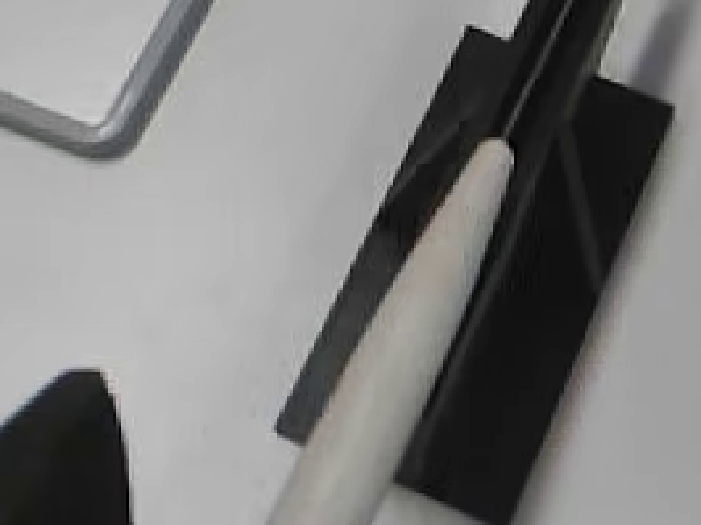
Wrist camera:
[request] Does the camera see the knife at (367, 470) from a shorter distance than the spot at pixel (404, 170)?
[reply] Yes.
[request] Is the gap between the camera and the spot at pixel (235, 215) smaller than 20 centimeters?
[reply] No.
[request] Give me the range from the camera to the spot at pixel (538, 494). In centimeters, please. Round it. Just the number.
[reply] 40
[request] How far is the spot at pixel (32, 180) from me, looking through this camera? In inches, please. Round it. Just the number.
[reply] 17
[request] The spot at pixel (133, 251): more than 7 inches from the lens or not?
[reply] Yes.
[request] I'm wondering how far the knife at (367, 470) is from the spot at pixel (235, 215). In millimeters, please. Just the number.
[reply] 185
